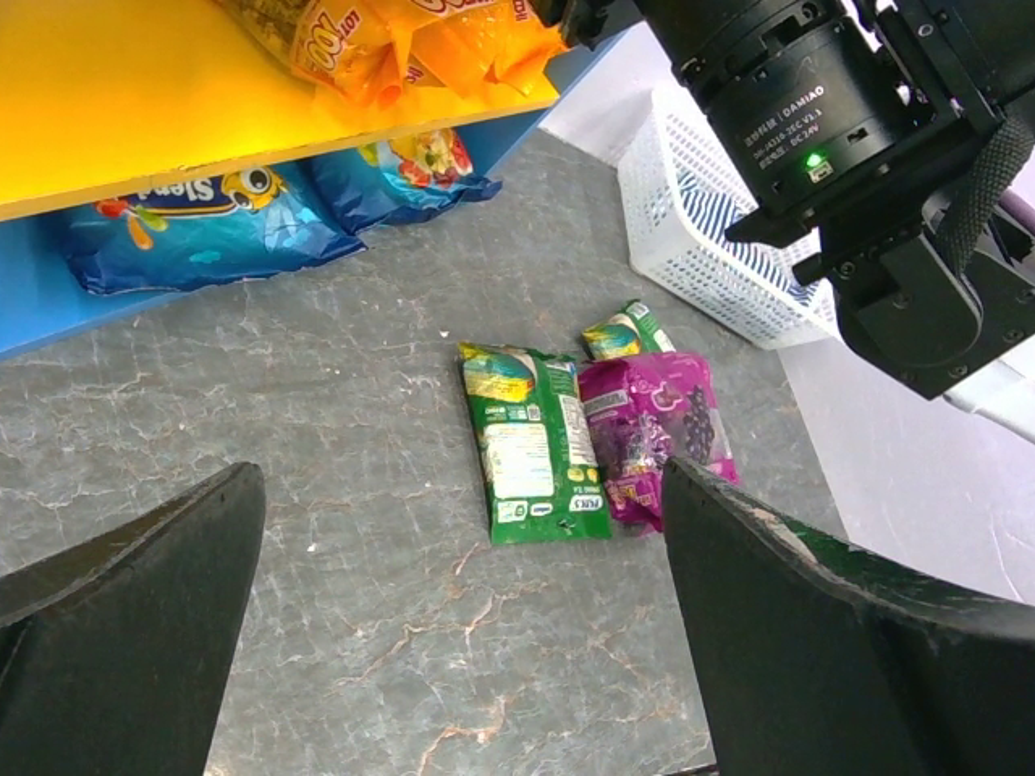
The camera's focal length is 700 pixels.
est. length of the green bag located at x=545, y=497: 15.8 centimeters
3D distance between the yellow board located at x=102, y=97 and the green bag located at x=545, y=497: 39.1 centimeters
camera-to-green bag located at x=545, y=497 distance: 54.8 centimeters
